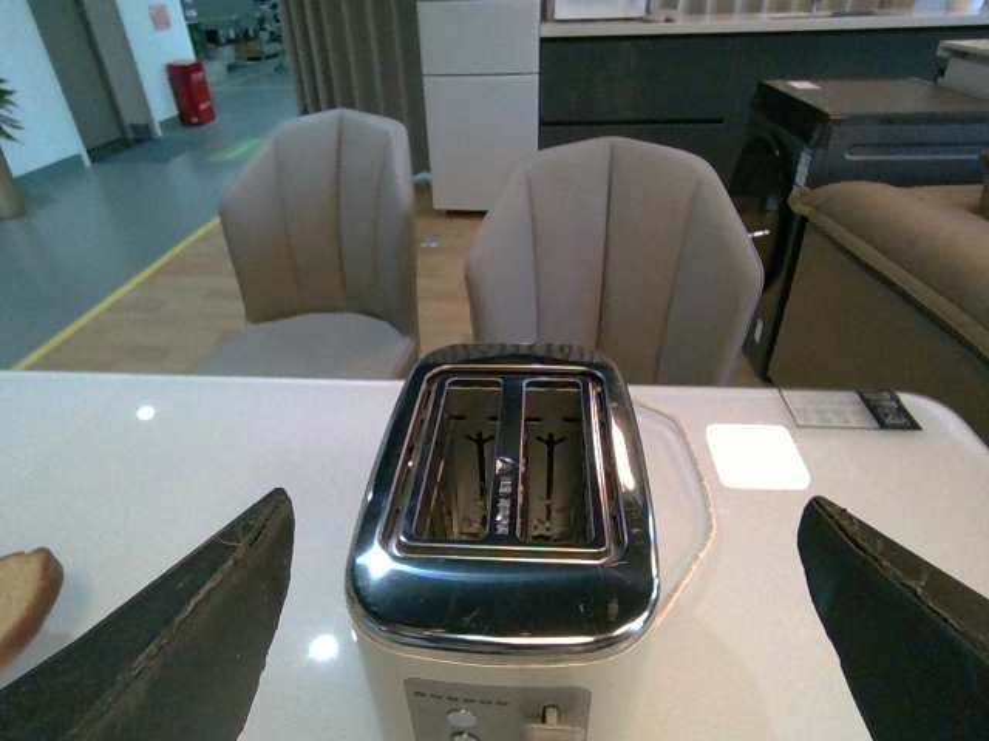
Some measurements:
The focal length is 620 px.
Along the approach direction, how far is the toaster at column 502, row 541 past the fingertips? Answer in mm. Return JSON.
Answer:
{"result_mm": 147}
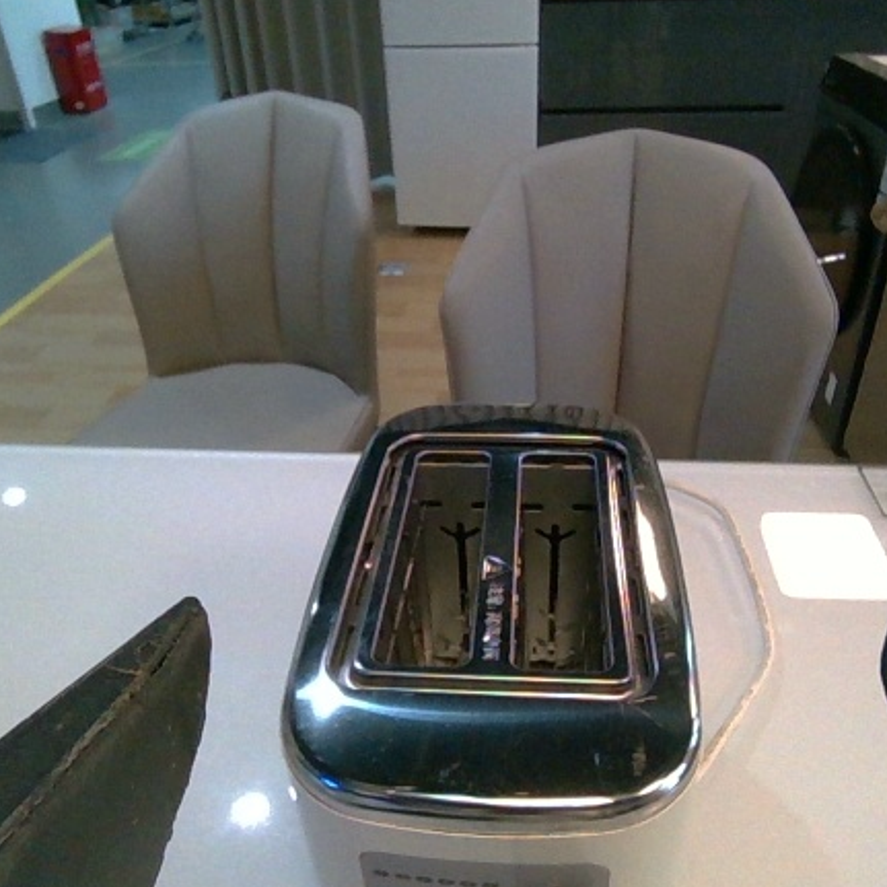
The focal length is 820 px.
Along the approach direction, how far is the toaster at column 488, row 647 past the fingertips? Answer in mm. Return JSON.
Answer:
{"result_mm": 158}
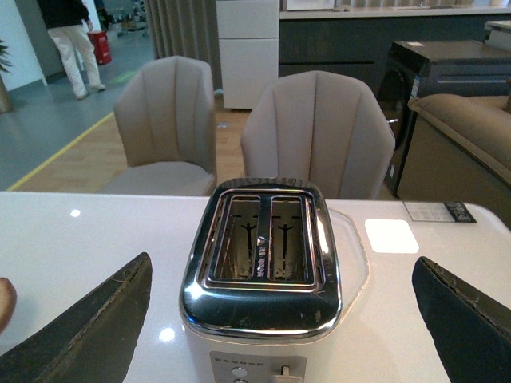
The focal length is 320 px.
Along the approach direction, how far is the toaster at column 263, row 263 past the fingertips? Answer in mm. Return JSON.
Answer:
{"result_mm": 167}
